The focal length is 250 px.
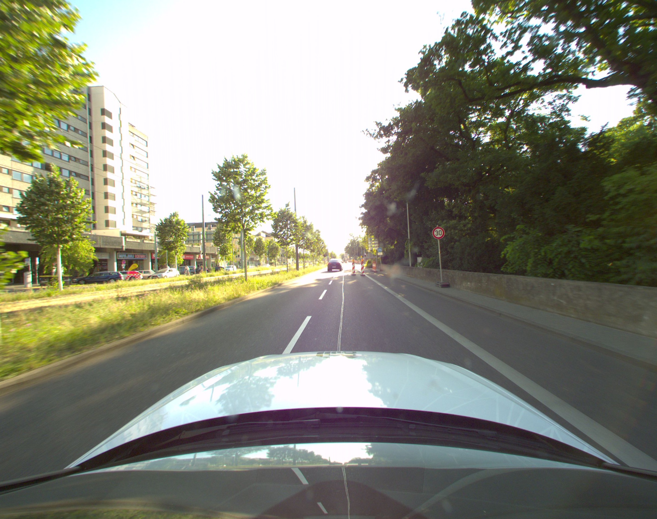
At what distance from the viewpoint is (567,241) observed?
258 inches

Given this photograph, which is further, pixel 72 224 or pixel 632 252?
pixel 72 224

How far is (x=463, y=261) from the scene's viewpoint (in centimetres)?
1200

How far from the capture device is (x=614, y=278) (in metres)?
5.50

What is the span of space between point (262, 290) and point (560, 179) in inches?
490

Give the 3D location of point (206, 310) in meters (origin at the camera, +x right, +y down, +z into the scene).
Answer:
(-3.75, 1.53, 7.32)

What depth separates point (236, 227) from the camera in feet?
45.4

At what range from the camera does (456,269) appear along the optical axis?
13.1 metres

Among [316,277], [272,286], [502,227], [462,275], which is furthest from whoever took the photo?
[316,277]

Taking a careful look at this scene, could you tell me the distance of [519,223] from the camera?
8.01 metres

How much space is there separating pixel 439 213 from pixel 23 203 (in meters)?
23.7

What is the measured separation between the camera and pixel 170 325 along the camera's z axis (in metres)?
5.65

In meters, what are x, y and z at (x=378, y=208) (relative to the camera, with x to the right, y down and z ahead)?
(4.72, -5.02, 25.41)

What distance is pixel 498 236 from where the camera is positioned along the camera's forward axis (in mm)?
9135

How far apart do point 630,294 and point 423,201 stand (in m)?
12.8

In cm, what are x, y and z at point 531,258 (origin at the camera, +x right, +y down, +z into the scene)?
(578, 2, 714)

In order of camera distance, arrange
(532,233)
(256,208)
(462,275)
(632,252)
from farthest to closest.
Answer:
(256,208) → (462,275) → (532,233) → (632,252)

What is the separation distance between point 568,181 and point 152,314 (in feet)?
37.4

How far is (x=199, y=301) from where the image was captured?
7.52m

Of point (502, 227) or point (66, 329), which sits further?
point (502, 227)

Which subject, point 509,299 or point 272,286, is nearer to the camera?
point 509,299

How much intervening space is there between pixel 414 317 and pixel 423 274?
982 centimetres

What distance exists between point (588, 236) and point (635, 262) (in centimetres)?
119
